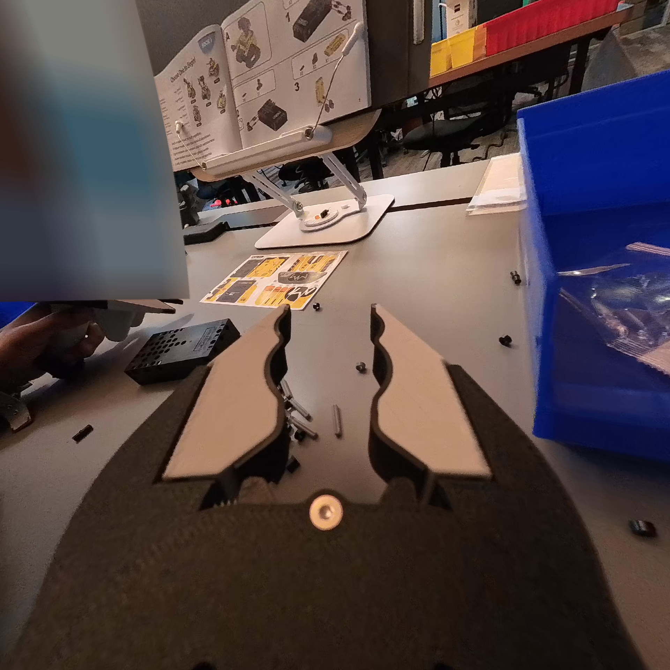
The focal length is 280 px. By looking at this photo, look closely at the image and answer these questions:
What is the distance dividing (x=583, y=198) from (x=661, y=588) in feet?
1.048

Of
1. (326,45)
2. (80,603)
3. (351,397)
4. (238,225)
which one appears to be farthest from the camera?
(238,225)

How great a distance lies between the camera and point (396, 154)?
3.554 metres

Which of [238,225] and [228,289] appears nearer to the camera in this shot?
[228,289]

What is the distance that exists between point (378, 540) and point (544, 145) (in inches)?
14.30

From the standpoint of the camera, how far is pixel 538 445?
152 millimetres

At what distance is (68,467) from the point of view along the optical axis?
244mm

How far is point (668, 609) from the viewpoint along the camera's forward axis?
0.102 m

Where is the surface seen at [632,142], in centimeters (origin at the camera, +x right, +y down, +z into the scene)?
(26.0, -16.9, 24.6)

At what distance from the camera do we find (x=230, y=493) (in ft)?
0.209

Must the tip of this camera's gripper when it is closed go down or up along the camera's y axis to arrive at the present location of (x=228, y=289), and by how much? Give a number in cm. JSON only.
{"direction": "up", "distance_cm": 5.3}

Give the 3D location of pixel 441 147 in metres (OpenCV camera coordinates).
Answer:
(0.683, -1.201, 1.800)

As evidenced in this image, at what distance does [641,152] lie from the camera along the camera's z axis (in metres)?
0.248

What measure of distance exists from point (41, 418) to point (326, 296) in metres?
0.346

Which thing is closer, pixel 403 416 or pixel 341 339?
pixel 403 416

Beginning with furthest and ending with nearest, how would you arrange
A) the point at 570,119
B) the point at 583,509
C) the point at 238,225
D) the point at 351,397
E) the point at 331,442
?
the point at 238,225 → the point at 570,119 → the point at 351,397 → the point at 331,442 → the point at 583,509

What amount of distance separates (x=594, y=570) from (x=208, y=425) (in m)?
0.083

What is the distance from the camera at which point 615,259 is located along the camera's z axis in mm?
227

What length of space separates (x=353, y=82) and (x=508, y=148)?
3041 mm

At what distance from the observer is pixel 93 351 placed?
35.7 centimetres

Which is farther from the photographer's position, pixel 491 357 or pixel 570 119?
pixel 570 119

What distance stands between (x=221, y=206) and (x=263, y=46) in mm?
3176

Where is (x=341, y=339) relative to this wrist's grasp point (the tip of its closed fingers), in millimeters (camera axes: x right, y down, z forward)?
(6, 19, 108)

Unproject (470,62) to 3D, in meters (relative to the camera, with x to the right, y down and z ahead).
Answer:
(0.566, -1.134, 1.171)

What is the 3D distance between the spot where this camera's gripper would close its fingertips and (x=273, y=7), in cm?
35.4

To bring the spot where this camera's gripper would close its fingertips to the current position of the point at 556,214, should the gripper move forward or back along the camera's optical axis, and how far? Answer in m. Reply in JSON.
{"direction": "forward", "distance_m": 0.148}

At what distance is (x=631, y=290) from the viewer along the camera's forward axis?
0.655 feet
